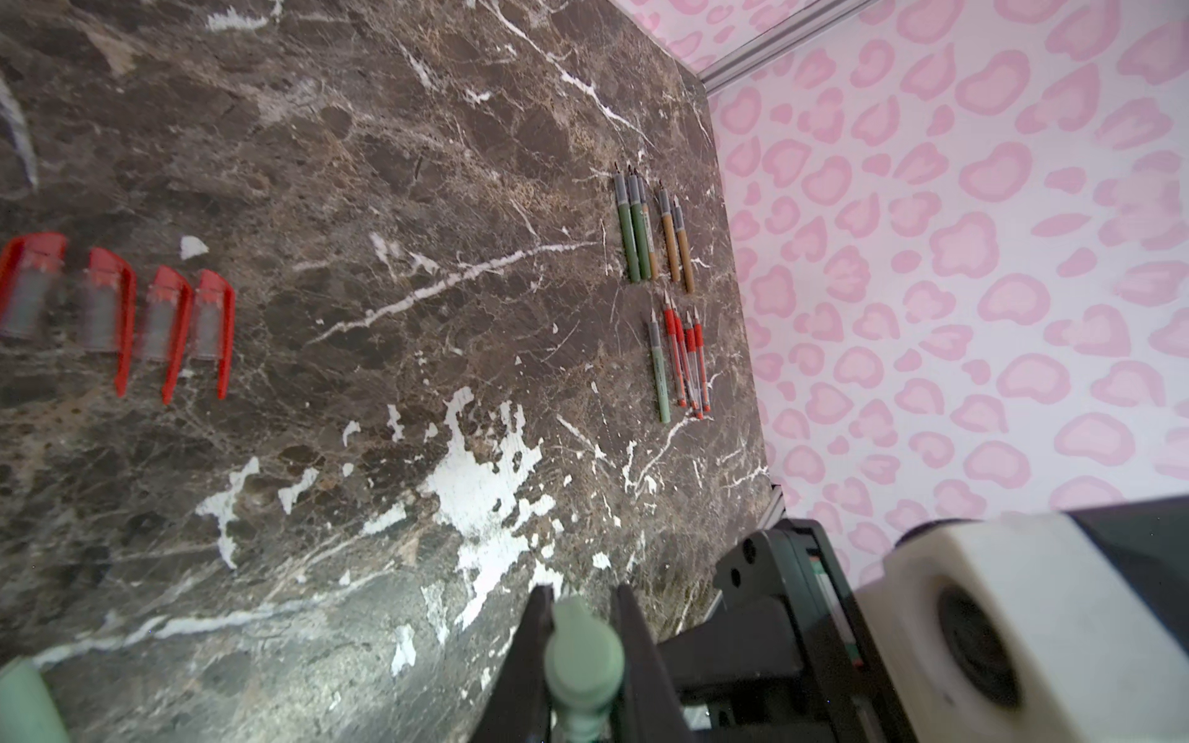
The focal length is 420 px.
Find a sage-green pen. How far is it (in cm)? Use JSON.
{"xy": [621, 189], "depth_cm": 45.6}
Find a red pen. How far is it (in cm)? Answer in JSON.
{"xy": [670, 323], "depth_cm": 51.6}
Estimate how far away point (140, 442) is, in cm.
16.4
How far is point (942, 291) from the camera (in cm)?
63.3
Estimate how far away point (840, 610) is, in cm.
13.3
